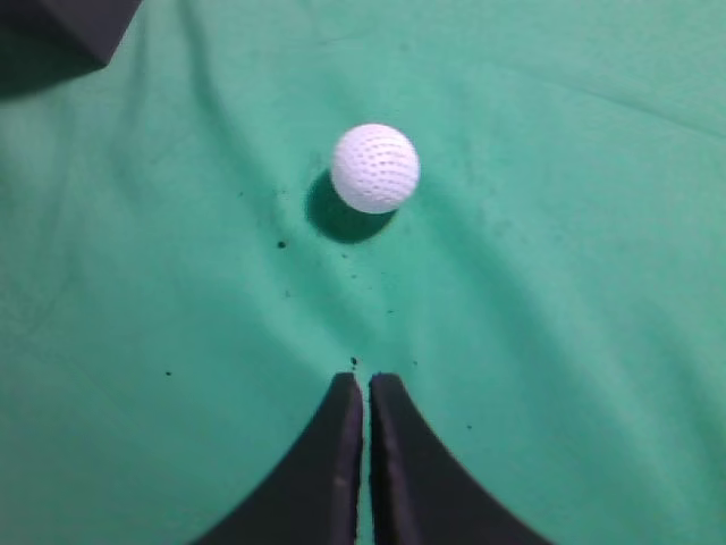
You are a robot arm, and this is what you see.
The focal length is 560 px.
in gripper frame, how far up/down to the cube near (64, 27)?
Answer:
6.0 cm up
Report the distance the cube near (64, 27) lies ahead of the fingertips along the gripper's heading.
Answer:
18.4 cm
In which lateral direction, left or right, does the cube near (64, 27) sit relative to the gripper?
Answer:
left
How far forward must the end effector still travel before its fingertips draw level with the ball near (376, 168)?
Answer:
13.3 cm
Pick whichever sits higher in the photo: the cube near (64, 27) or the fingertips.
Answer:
the cube near (64, 27)
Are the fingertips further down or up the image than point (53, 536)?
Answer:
up
